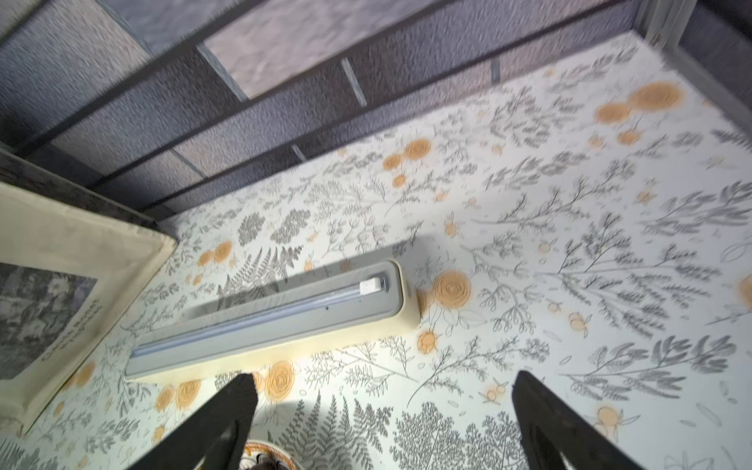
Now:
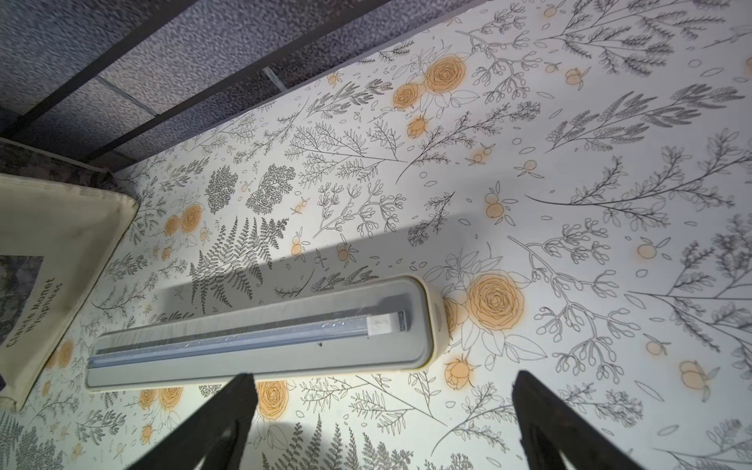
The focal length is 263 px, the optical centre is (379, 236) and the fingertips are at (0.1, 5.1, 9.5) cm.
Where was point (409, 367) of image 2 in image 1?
[387, 316]
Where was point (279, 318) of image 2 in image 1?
[298, 298]
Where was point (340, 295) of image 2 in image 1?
[341, 277]
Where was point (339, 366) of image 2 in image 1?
[340, 323]
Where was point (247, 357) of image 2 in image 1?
[271, 328]
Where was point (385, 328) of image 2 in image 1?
[372, 288]
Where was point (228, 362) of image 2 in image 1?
[256, 335]
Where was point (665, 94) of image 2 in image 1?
[548, 157]
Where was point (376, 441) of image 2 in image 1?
[364, 403]
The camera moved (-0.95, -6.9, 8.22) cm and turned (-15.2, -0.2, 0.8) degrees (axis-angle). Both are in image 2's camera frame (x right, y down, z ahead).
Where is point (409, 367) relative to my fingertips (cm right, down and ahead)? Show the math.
In image 1: (387, 316)
Lens distortion: small
With the camera's turn undone = (387, 316) rotated by (15.2, 0.2, -0.8) degrees = (388, 244)
Parallax in y = 244 - 367 = -123 px
Pixels from centre = 244 - 236 = 8 px
Depth = (focal length × move down - pixels from centre × move ahead) / parallax = (263 × (-6.9) - 8 × 8.22) / (-123) = (-1814.7 - 65.76) / (-123) = -1880.46 / (-123) = 15.3 cm
Right of the camera ≈ 1.8 cm
Down from the camera ≈ 7.1 cm
Offset = (right, down, depth) - fingertips = (1.8, 7.1, 15.3) - (0.1, 5.1, 9.5) = (1.7, 2.0, 5.8) cm
Is that point where the fingertips would close? no
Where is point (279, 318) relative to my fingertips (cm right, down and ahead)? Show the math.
In image 1: (298, 298)
Lens distortion: small
With the camera's turn undone = (298, 298) rotated by (15.2, 0.2, -0.8) degrees = (302, 228)
Parallax in y = 228 - 318 = -90 px
Pixels from centre = 228 - 236 = -8 px
Depth = (focal length × move down - pixels from centre × move ahead) / parallax = (263 × (-6.9) - (-8) × 8.22) / (-90) = (-1814.7 - (-65.76)) / (-90) = -1748.94 / (-90) = 19.4 cm
Right of the camera ≈ -7.3 cm
Down from the camera ≈ 5.6 cm
Offset = (right, down, depth) - fingertips = (-7.3, 5.6, 19.4) - (0.1, 5.1, 9.5) = (-7.4, 0.5, 9.9) cm
Is that point where the fingertips would close? no
